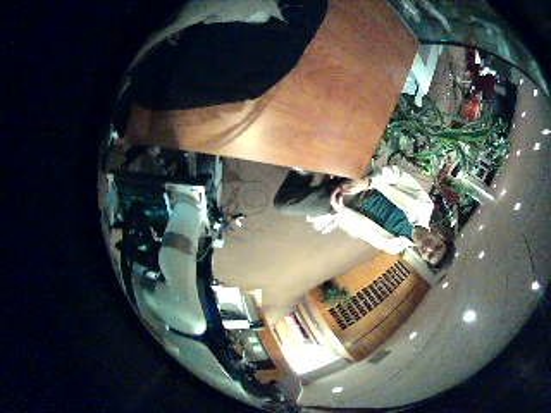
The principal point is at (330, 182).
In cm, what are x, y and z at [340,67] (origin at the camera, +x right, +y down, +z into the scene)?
(2.2, -26.2, 23.4)

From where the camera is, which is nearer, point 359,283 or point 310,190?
point 310,190

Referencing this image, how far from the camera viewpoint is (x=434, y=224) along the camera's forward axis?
14.384ft

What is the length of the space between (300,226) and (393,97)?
1.664m

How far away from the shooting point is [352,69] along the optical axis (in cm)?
24.8

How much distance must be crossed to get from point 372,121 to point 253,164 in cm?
97.2

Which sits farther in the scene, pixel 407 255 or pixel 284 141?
pixel 407 255

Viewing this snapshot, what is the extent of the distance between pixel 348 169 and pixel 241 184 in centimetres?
100.4

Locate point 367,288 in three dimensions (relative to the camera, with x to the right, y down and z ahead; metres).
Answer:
(1.263, 3.615, 3.503)

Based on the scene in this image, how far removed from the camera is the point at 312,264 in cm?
241.0

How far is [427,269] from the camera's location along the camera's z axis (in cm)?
345.0

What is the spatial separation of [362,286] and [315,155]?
4784 mm

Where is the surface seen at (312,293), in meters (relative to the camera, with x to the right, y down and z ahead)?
(-0.562, 3.498, 3.228)

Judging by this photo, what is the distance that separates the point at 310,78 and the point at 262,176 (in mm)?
1018

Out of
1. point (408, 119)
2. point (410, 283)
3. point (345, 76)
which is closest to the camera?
point (345, 76)

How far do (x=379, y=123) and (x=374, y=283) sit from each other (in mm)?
5100

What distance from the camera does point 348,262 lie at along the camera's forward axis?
3547mm

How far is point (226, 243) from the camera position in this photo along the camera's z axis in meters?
1.140

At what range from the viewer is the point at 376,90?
310mm

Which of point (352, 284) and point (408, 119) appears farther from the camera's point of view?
point (352, 284)

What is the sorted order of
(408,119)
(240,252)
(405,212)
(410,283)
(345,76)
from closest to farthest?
1. (345,76)
2. (408,119)
3. (405,212)
4. (240,252)
5. (410,283)

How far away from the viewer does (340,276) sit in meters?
3.804

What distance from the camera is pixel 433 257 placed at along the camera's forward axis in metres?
0.523
